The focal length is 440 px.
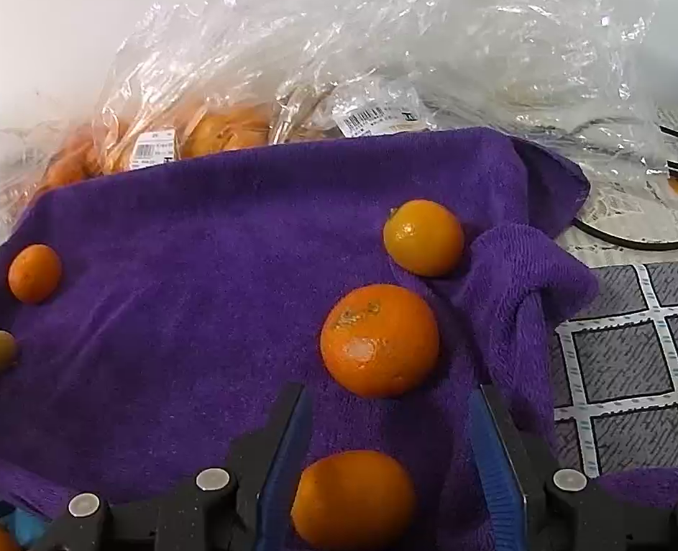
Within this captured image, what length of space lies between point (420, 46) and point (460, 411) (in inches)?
9.32

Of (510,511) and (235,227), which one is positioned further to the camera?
(235,227)

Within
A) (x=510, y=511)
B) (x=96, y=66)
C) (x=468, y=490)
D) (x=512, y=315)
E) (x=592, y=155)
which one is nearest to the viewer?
(x=510, y=511)

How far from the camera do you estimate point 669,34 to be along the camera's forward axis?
264 millimetres

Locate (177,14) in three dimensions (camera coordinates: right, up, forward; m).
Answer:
(-0.129, 0.196, 0.279)

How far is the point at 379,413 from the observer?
15.0cm

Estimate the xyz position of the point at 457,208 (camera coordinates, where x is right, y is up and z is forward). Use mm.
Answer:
(58, 34, 212)

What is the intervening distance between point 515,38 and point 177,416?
29.3cm

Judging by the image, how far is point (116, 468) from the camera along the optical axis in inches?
6.04

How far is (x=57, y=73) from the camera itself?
15.57 inches

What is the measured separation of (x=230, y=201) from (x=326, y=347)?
142 millimetres

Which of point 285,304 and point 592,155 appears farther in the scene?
point 592,155

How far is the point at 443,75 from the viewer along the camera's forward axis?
26.1 centimetres

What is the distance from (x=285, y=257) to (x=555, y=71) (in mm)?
220

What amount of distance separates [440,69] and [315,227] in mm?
137

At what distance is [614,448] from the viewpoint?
0.121 meters

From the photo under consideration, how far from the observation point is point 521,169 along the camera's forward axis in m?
0.194

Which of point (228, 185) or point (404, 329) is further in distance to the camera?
point (228, 185)

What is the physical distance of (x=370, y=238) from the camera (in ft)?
0.710

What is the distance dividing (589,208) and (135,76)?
36.3 centimetres

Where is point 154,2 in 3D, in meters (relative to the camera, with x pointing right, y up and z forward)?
(-0.183, 0.256, 0.337)

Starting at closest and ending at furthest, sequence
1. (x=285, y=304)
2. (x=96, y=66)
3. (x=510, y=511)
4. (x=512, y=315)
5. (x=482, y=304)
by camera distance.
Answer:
(x=510, y=511), (x=512, y=315), (x=482, y=304), (x=285, y=304), (x=96, y=66)

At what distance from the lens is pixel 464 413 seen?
135 mm
